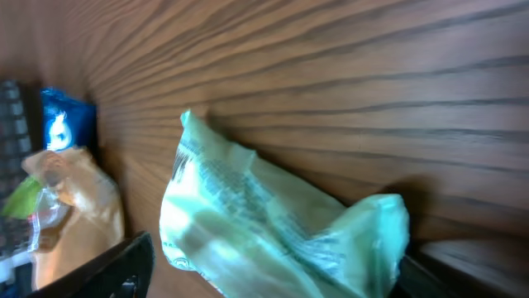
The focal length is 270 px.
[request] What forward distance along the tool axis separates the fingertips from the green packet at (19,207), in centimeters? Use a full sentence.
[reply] The approach-axis offset between the TCP and the green packet at (19,207) is 23.4 cm.
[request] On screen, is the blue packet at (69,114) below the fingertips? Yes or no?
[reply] No.
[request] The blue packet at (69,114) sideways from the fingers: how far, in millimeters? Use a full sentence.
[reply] Lining my fingers up with the blue packet at (69,114) takes a sideways move of 219 mm to the left.
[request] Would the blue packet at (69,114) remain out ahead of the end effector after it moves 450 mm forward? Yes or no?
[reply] No
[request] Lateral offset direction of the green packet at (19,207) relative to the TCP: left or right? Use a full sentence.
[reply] With the gripper as reference, the green packet at (19,207) sits to the left.
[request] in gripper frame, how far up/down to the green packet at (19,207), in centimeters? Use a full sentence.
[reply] The TCP, moving up or down in the tool frame to center on the green packet at (19,207), needs to go 16.3 cm down.
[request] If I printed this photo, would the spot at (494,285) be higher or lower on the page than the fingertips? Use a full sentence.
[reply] The spot at (494,285) is lower in the photo.
